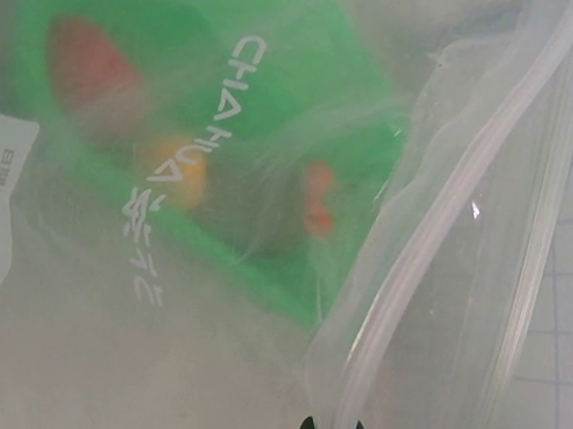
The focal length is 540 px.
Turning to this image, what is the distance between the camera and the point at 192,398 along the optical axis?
432 mm

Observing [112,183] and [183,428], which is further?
[183,428]

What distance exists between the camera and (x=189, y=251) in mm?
412

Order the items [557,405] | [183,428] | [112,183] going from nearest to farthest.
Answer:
[112,183], [183,428], [557,405]

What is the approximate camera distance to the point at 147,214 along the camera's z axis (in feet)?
1.277

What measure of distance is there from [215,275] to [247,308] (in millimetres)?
47

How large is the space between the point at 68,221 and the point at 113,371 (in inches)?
4.32

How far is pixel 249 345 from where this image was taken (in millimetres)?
472

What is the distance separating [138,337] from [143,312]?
1.9cm

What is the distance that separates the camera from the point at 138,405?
391mm

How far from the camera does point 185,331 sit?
0.427 metres

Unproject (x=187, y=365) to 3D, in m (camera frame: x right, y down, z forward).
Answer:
(-0.080, 0.123, 0.431)

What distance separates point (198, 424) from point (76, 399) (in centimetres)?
11.5

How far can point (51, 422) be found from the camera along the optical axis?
13.37 inches

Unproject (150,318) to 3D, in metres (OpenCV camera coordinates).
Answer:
(-0.102, 0.078, 0.405)

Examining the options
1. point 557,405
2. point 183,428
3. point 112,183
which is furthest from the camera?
point 557,405

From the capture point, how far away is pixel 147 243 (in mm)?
393

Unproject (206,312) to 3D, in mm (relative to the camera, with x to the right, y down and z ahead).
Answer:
(-65, 80, 435)

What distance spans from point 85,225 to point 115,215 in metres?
0.021

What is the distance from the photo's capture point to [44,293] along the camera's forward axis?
0.346 metres

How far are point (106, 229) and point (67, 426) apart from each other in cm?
13.3
